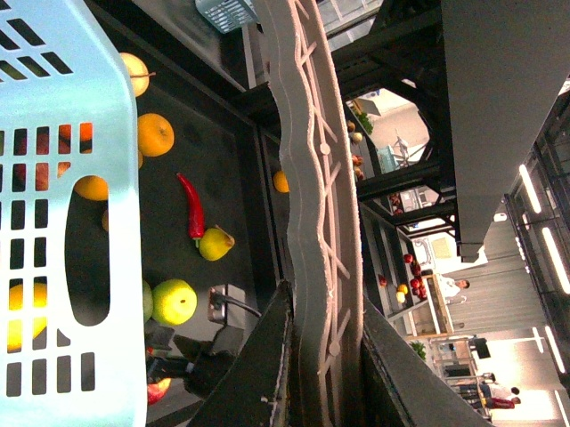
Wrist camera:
> Along the viewing direction, how far away is point (264, 189), in cm?
Its depth is about 96.2 cm.
> how far apart the red chili near (191, 207) and point (80, 382)
Answer in cm.
They're about 53.0 cm apart.
> Find out if the red chili near (191, 207) is farther than 50 cm from the camera
Yes.
> What's the depth to point (128, 222), in cm?
Its depth is about 26.8 cm.
> Estimate the distance between the camera and point (130, 44). Answer in cm.
It's about 65.8 cm away.
> Find how much deeper point (161, 130) is than point (450, 110) in this image. Answer in cm.
It's 27.3 cm farther away.
> Determine whether point (80, 382) is located at a distance greater than 50 cm from the camera.
No.
> How far apart are point (130, 44) and point (264, 189) in real space, point to point, in cm?
Estimated: 45.6 cm.
